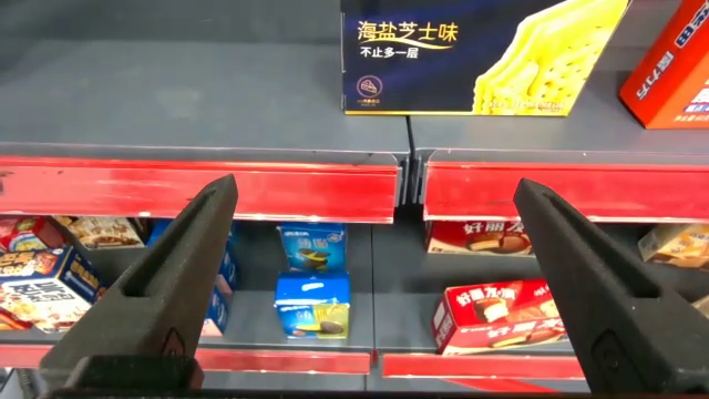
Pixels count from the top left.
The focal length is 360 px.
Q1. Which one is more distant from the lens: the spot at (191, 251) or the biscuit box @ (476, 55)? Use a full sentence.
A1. Seen from the camera, of the spot at (191, 251) and the biscuit box @ (476, 55) the further one is the biscuit box @ (476, 55).

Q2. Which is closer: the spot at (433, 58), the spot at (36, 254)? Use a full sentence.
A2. Between the spot at (433, 58) and the spot at (36, 254), the one that comes first in depth is the spot at (433, 58).

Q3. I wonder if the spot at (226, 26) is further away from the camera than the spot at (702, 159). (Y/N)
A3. Y.

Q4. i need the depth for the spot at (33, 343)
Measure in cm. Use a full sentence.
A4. The spot at (33, 343) lies at roughly 52.9 cm from the camera.

